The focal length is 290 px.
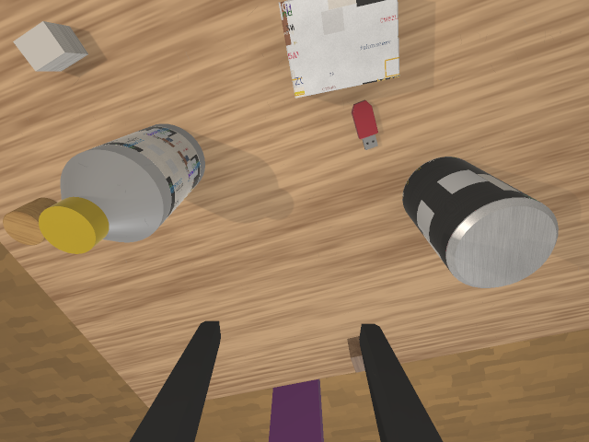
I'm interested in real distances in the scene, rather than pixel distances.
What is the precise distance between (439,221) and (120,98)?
0.29m

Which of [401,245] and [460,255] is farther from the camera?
[401,245]

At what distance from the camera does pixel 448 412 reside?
6.315 ft

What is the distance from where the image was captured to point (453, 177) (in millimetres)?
239

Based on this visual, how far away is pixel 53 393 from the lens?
1.90 metres

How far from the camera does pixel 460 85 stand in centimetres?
25.6

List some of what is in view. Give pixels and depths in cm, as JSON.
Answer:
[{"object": "block", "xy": [51, 47], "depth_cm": 22.4}, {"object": "bottle", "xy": [123, 188], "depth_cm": 18.2}, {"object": "cylinder", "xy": [27, 221], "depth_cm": 28.4}, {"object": "can", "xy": [479, 223], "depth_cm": 19.4}, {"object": "box", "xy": [340, 42], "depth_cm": 19.8}, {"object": "cube", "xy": [355, 354], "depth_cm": 37.6}]

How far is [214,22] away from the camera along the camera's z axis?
238 mm

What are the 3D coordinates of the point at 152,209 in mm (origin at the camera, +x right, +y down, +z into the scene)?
(-95, -8, 197)

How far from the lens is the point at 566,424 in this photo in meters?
1.96

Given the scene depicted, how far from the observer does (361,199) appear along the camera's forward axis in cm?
30.6

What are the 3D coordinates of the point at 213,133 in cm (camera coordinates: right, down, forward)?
(-7.7, -8.3, 27.8)

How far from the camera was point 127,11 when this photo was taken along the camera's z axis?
23.6 centimetres

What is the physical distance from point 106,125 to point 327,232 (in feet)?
0.79

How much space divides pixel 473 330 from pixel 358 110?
0.33 m

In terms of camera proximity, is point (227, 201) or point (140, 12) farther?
point (227, 201)

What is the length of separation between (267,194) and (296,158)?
4.9cm
